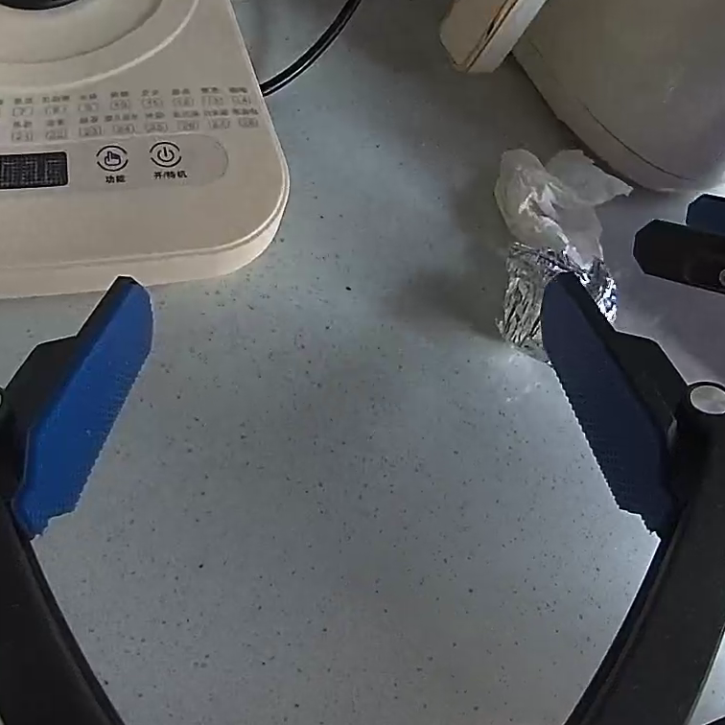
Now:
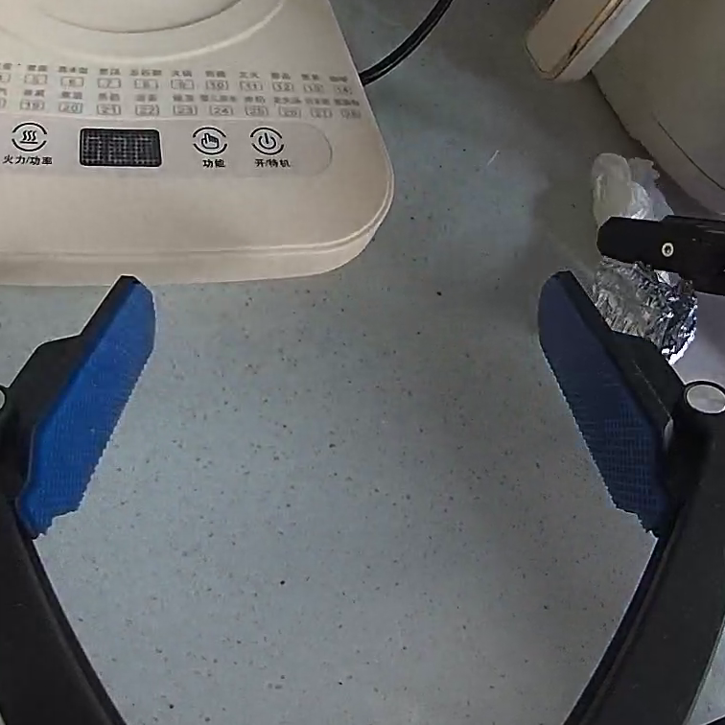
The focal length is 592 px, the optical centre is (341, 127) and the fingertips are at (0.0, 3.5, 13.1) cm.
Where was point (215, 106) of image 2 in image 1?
[118, 125]
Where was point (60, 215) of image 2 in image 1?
out of view
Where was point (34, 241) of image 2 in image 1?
out of view
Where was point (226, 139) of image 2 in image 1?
[127, 155]
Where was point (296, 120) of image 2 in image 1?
[194, 132]
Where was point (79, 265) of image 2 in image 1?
[0, 280]
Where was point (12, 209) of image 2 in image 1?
out of view
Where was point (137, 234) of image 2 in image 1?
[49, 249]
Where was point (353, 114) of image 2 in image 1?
[250, 122]
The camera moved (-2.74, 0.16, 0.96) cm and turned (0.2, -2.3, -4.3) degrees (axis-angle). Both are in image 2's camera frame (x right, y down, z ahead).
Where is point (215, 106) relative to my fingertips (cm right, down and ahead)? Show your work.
Same point in image 1: (118, 125)
Lens distortion: too large to triangulate
Depth ≈ 18.2 cm
Right of the camera = (x − centre x) × depth / focal length = (215 − 341) × 18.2 / 592 = -3.9 cm
Down from the camera = (y − centre y) × depth / focal length = (106 − 127) × 18.2 / 592 = -0.6 cm
From the fingertips = (right, down, depth) − fingertips = (-3.9, -0.6, 18.2) − (0.0, 3.5, 13.1) = (-3.9, -4.1, 5.1) cm
Between the fingers? no
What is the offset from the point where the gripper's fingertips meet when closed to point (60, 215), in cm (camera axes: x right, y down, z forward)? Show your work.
Same point in image 1: out of view, so can't triangulate
Depth ≈ 13.9 cm
Right of the camera ≈ -7.2 cm
Down from the camera ≈ 2.3 cm
From the fingertips = (right, down, depth) − fingertips = (-7.2, 2.3, 13.9) − (0.0, 3.5, 13.1) = (-7.2, -1.2, 0.8) cm
Between the fingers? no
